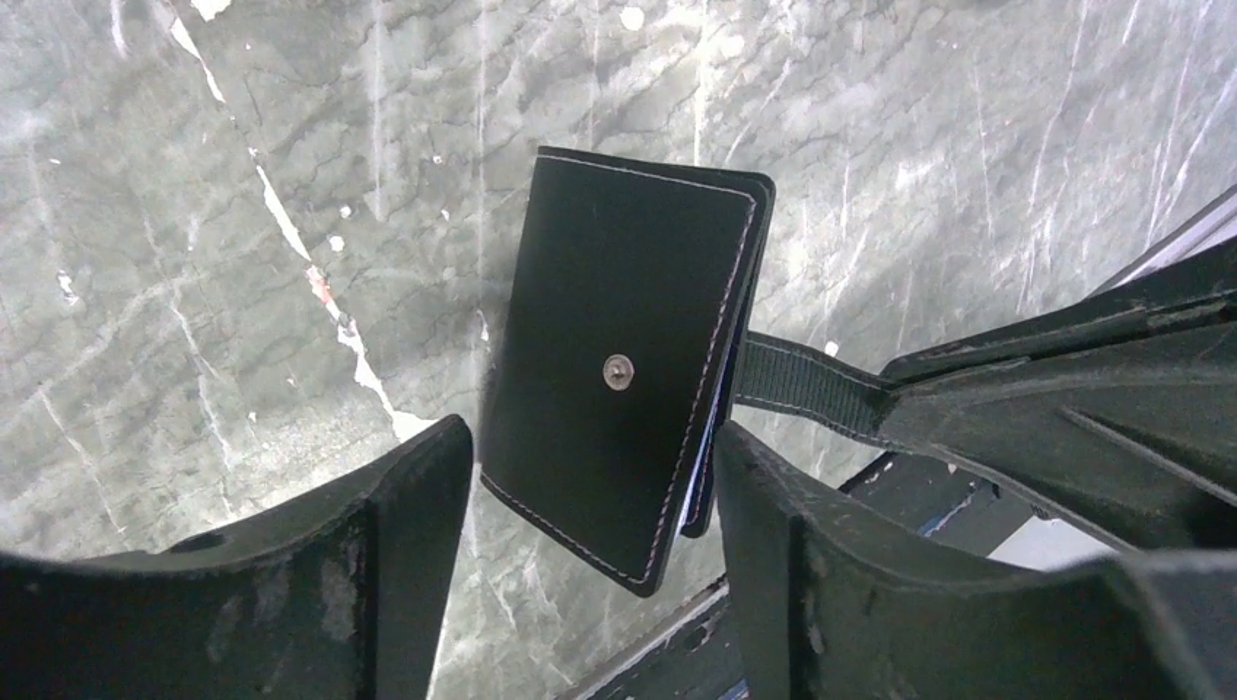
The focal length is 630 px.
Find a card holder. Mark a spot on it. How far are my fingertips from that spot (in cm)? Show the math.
Where the fingertips would meet: pixel (591, 428), depth ≈ 14.9 cm
Card holder: pixel (646, 232), depth ≈ 15.8 cm
Forward = object depth - fingertip depth = 15.8 - 14.9 = 0.9 cm
Right of the fingertips ≈ 1.4 cm
Down from the fingertips ≈ -4.8 cm
Straight-line distance = √(forward² + right² + down²) = √(0.9² + 1.4² + (-4.8)²) = 5.1 cm
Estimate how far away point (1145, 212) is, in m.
0.391
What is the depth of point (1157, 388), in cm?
11.8
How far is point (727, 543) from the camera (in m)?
0.130
